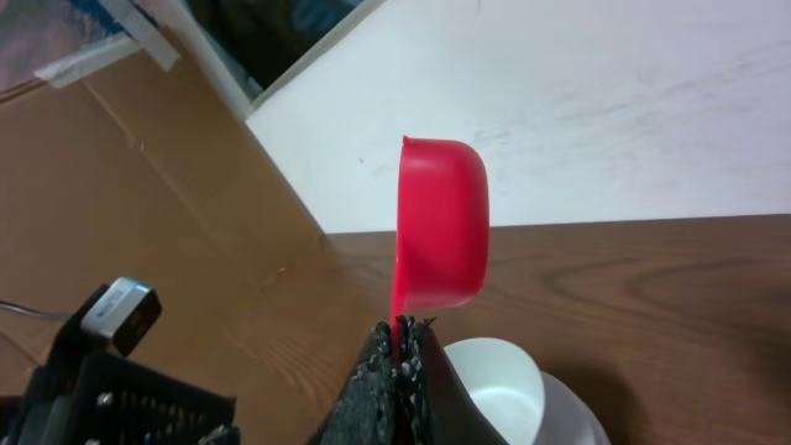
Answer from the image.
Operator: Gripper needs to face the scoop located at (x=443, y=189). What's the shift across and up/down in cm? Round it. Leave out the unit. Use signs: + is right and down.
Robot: (1, -4)
